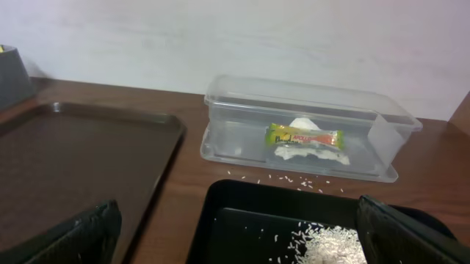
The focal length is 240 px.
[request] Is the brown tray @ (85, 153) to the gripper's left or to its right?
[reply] left
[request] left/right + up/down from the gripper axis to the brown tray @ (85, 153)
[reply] left by 234 millimeters, then down by 117 millimeters
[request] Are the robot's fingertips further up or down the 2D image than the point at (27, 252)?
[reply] up
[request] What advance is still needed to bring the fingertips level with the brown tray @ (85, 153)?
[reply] approximately 251 millimeters
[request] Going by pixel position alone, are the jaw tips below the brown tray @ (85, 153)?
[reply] yes
